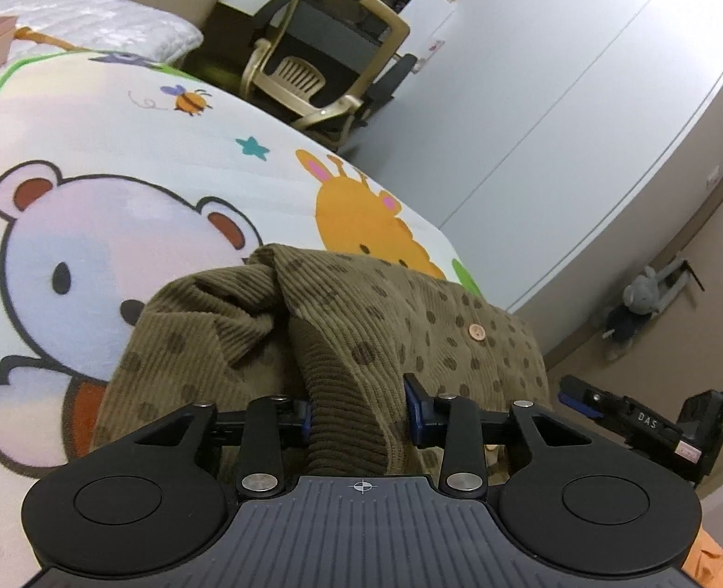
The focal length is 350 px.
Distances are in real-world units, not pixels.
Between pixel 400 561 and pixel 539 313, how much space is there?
95.8cm

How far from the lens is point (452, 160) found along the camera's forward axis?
3.525 ft

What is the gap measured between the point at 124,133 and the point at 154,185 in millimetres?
79

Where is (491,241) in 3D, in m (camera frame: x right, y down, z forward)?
(0.360, -0.147, 0.909)

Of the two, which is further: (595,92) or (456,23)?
(456,23)

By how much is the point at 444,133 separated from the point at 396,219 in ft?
2.78

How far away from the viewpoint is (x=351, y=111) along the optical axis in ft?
3.41

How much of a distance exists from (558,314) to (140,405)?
1.06 metres

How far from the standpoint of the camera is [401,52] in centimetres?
130.0

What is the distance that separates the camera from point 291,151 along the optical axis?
40.2 centimetres

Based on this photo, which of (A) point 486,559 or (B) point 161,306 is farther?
(B) point 161,306

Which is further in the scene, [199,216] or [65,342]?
[199,216]

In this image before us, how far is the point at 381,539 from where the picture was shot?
44 mm

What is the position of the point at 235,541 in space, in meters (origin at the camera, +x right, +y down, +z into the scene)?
(-0.020, 0.039, 0.042)

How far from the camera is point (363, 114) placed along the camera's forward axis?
105.0cm

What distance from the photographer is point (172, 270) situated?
18.4cm

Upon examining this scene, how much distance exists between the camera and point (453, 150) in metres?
1.07

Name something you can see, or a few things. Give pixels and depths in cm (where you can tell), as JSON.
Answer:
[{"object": "brown knitted cardigan", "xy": [360, 325]}, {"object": "grey quilt", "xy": [82, 23]}, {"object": "cartoon-print bed cover", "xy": [128, 153], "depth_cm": 21.4}, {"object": "soft toy", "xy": [644, 310], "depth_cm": 81.8}]
